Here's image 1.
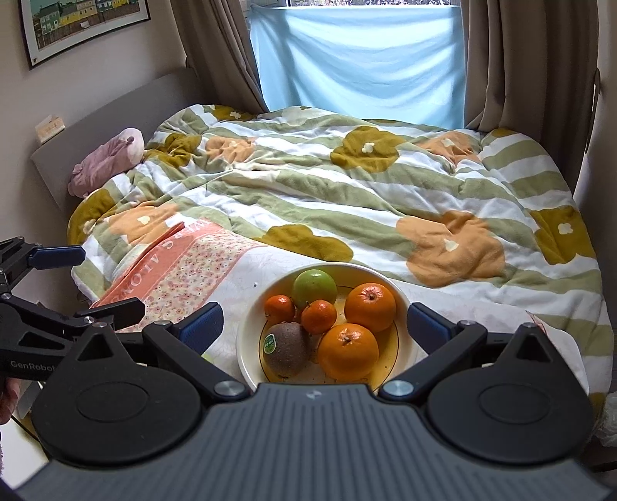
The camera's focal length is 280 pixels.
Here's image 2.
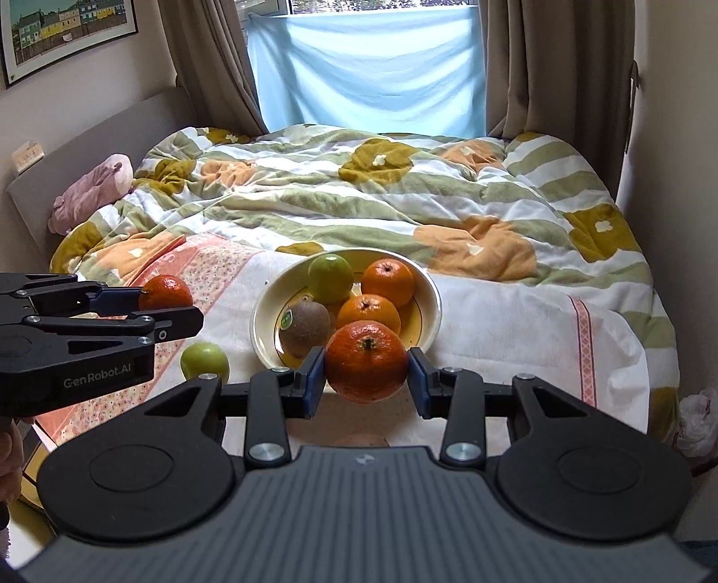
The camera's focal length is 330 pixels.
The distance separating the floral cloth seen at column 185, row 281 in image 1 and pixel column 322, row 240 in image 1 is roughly 0.37 metres.
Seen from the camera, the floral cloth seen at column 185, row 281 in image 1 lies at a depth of 0.43 metres.
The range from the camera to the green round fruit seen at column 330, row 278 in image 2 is 0.37 metres.
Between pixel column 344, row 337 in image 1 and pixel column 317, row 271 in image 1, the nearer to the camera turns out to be pixel column 344, row 337 in image 1.
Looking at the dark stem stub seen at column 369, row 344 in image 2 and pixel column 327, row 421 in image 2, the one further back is pixel column 327, row 421 in image 2.
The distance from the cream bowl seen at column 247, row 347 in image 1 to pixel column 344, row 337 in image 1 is 0.11 metres.
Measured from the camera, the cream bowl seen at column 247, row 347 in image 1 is 0.30 metres away.
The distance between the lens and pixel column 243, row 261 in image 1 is 0.44 metres.
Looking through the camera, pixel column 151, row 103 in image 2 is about 1.25 metres away.
